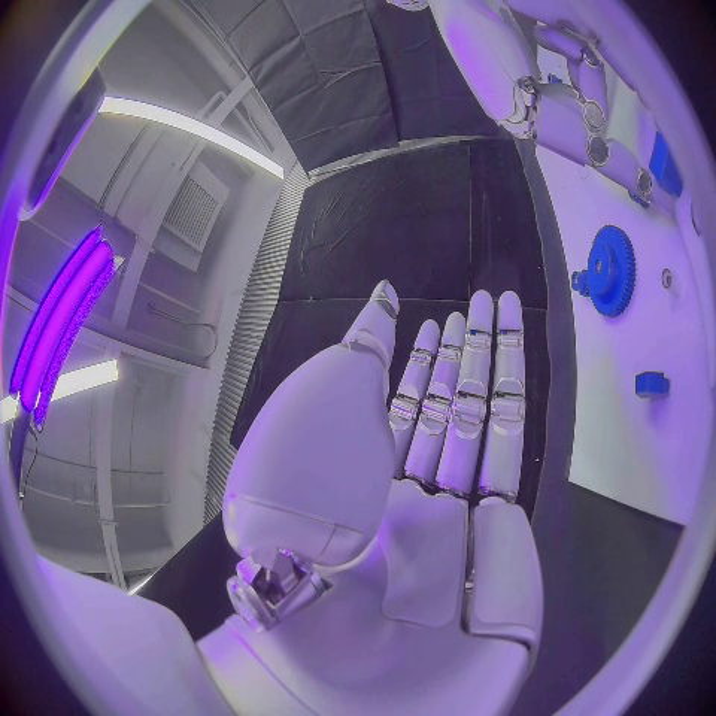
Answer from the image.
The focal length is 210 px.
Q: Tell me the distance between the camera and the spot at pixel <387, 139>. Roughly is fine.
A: about 94 centimeters
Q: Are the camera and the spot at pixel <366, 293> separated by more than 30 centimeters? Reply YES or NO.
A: YES
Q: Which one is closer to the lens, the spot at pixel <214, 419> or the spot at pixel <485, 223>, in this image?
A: the spot at pixel <485, 223>
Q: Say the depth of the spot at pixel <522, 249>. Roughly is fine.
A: about 53 centimeters
